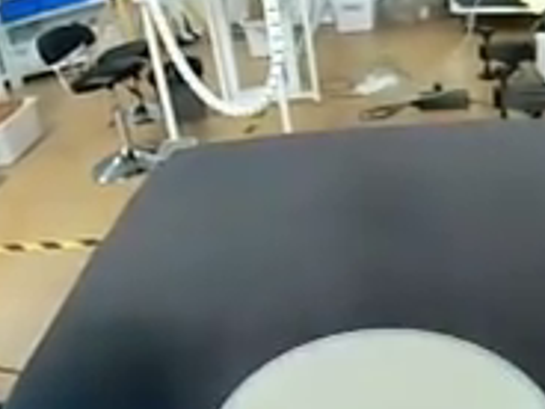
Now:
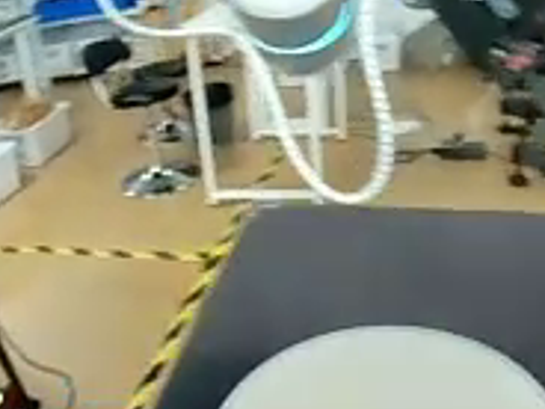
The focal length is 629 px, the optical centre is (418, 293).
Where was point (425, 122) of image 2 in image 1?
[402, 77]
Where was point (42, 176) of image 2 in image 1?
[13, 175]
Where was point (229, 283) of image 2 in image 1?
[124, 235]
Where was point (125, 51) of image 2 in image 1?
[87, 36]
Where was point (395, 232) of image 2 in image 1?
[327, 156]
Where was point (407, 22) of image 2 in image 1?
out of view
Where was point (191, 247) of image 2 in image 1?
hidden
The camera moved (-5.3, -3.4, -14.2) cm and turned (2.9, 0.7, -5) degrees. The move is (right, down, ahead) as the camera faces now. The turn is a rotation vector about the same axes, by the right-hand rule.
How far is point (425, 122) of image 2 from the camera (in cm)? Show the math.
Same point in image 1: (402, 77)
Lens distortion: too large to triangulate
Depth by eye ~ 308.2 cm
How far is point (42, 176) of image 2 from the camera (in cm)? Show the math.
Same point in image 1: (13, 175)
Lens distortion: too large to triangulate
Depth by eye ~ 263.1 cm
